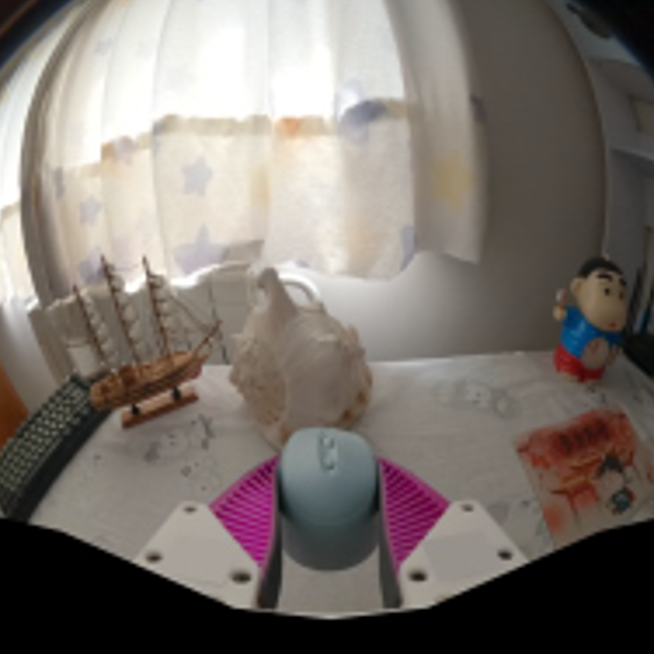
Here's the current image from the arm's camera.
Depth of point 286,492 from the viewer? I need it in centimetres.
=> 10.9 centimetres.
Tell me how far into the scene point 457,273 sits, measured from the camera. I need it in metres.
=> 0.639 metres.
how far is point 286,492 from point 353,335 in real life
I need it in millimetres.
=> 290 millimetres.
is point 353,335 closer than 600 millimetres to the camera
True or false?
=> True.
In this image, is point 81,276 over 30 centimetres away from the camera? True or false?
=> True.
